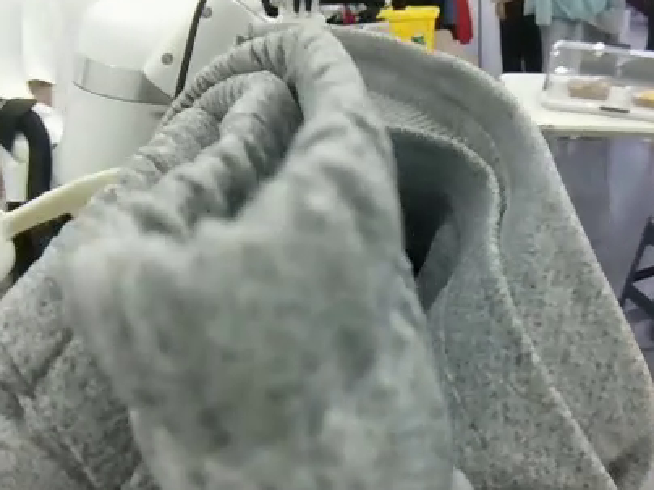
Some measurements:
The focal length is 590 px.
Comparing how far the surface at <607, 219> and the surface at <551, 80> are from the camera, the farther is the surface at <607, 219>.
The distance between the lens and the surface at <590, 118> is 158 cm.
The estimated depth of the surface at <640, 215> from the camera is 277 cm.
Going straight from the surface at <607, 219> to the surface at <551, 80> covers 136 cm.
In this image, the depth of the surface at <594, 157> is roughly 345 cm.
